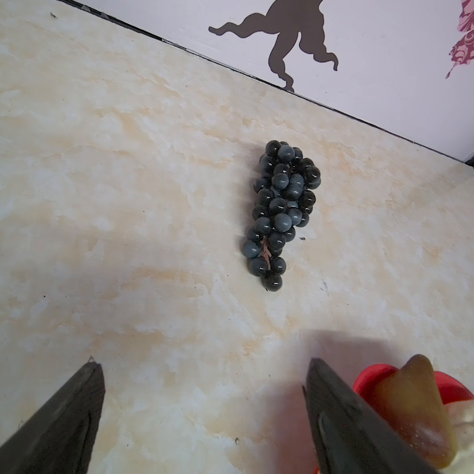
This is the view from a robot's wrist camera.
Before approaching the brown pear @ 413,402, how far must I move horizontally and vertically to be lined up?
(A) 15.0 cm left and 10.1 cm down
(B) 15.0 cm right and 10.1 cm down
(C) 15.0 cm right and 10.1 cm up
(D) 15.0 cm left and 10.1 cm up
B
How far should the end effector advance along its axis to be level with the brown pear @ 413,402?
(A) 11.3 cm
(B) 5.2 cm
B
